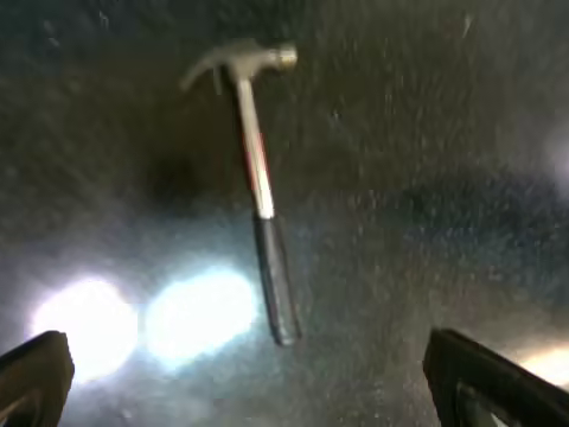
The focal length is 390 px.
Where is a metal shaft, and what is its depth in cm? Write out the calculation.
Position in the image: (253, 134)
Edge pixels: (243, 79), (266, 218)
Apparent size = √((266 - 243)² + (218 - 79)²) = 141 px
True size ≈ 8.2 cm
Distance from the camera = focal length × true size / apparent size = 390 × 8.2 / 141 = 22.7 cm
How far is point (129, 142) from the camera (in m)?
0.22
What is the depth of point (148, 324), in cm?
23.3
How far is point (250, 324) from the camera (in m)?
0.25
